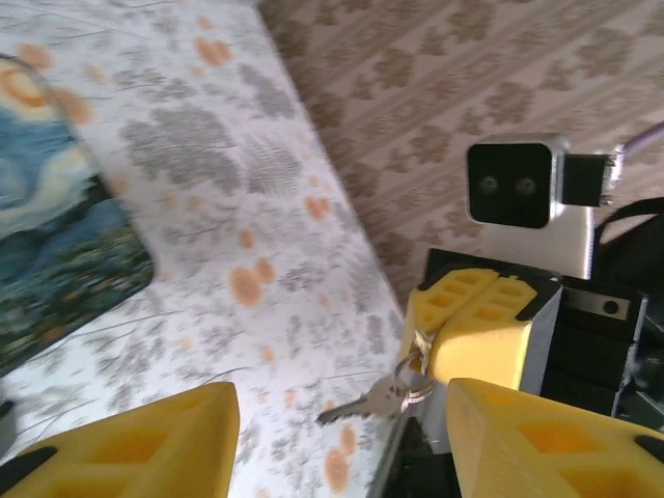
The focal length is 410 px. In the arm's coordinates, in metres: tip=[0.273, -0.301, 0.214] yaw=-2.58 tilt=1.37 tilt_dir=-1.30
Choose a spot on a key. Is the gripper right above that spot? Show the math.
Key: at (381, 402)
Going straight down, the gripper lands: left of the picture
Gap right in the picture: about 0.047 m
Gap up in the picture: about 0.020 m
Picture right, in the arm's axes = (cos(yaw), sin(yaw)) = (cos(-2.58), sin(-2.58)) = (-0.846, -0.533)
Picture up, in the arm's axes = (-sin(yaw), cos(yaw)) = (0.533, -0.846)
Move = gap right * picture right + gap up * picture up = 0.047 * (-0.846, -0.533) + 0.020 * (0.533, -0.846) = (-0.029, -0.042) m
Target = tip + move = (0.273, -0.301) + (-0.029, -0.042) = (0.244, -0.343) m
Distance to move = sqrt((-0.029)^2 + (-0.042)^2) = 0.051 m
Lined up (within 0.02 m)? 0.051 >= 0.02, so no
